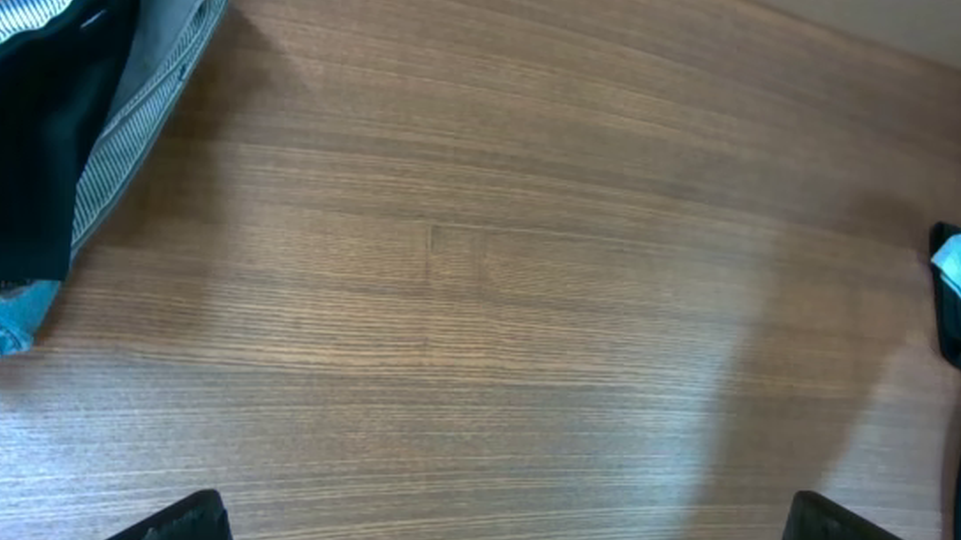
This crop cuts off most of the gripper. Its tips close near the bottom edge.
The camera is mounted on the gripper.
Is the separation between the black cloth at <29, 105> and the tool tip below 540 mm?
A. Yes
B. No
A
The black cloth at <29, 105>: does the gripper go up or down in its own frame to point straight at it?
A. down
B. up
B
